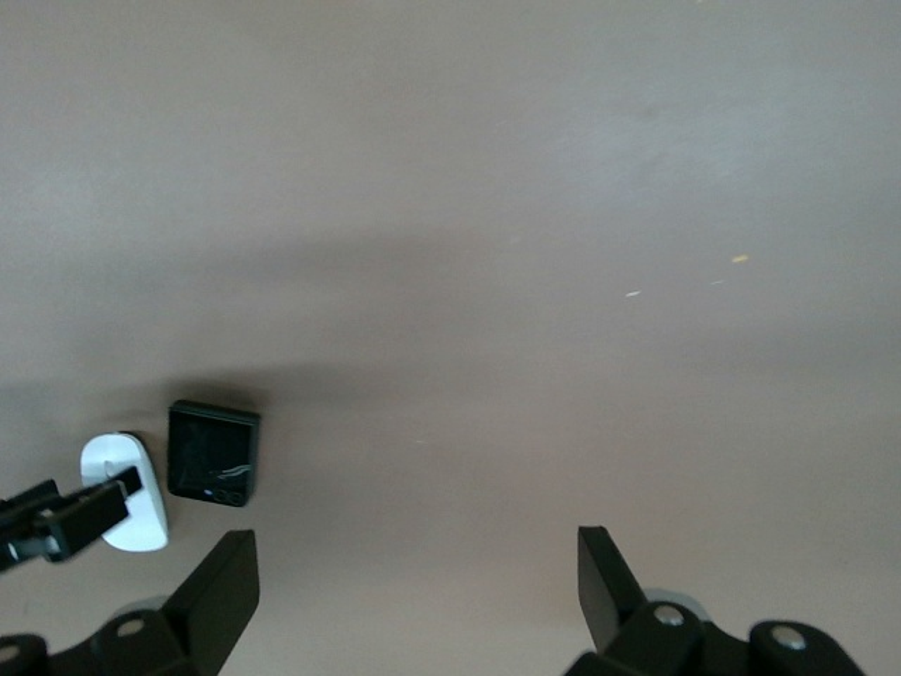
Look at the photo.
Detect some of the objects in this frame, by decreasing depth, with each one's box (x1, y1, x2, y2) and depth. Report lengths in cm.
white computer mouse: [80, 432, 169, 552]; 45.0 cm
black square box: [168, 400, 260, 507]; 44.4 cm

